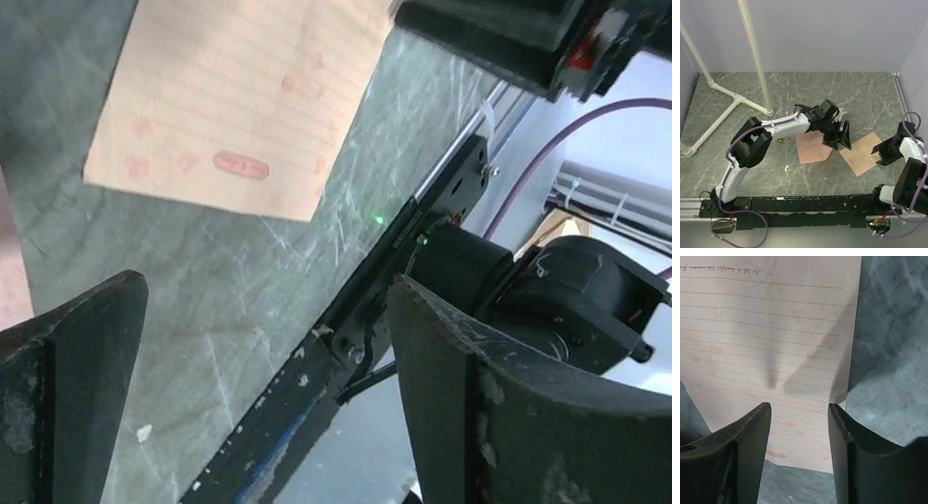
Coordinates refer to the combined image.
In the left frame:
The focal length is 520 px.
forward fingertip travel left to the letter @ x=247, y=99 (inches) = 4
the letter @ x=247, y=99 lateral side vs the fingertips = left
